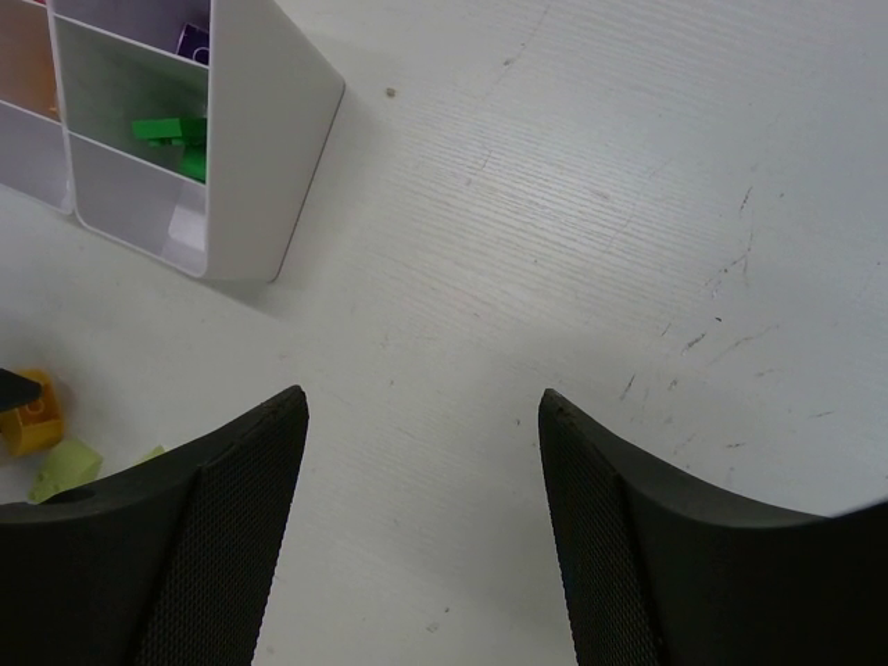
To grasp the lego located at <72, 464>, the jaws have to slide left.
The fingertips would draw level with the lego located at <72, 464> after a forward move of ninety-one millimetres.
